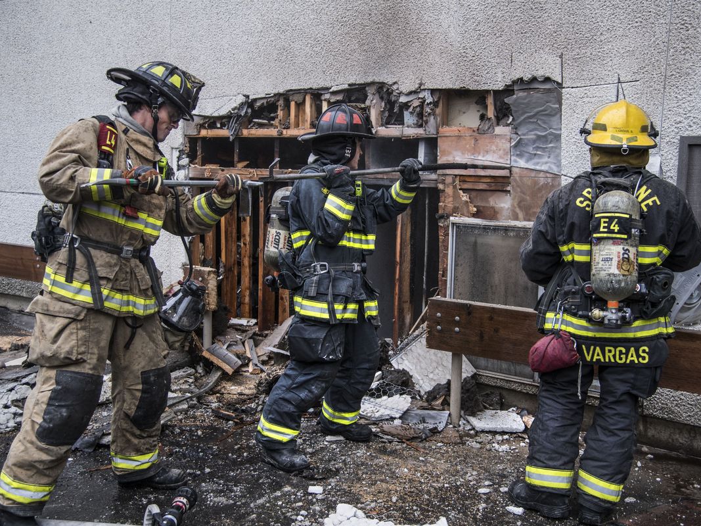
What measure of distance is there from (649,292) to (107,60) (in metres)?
6.32

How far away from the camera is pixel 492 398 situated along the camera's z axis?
5032 millimetres

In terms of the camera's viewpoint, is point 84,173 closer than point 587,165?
Yes

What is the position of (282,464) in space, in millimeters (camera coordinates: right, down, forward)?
(-409, 1218, 4043)

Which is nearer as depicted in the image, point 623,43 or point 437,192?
point 623,43

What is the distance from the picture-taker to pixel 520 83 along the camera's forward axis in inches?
191

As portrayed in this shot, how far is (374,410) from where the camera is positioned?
4947 mm

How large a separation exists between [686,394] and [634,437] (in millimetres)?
1166

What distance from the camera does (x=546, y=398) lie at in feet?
11.7

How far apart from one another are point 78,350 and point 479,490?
232 centimetres

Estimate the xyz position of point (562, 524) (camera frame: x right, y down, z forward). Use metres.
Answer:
(1.10, 1.35, 3.43)

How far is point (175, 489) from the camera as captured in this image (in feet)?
12.6

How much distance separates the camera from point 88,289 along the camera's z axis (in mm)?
3433

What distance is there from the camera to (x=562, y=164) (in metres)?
4.71

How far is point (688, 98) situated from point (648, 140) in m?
1.06

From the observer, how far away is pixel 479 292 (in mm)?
5076

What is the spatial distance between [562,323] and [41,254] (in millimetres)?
3101

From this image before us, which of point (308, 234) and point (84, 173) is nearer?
point (84, 173)

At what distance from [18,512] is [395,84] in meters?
4.04

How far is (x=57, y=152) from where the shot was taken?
131 inches

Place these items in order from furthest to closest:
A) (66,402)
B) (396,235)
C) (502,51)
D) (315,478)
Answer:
(396,235) → (502,51) → (315,478) → (66,402)

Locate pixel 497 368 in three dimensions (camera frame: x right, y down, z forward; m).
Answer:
(1.12, 0.80, 5.07)

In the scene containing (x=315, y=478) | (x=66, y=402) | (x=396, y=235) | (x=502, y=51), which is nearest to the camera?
(x=66, y=402)
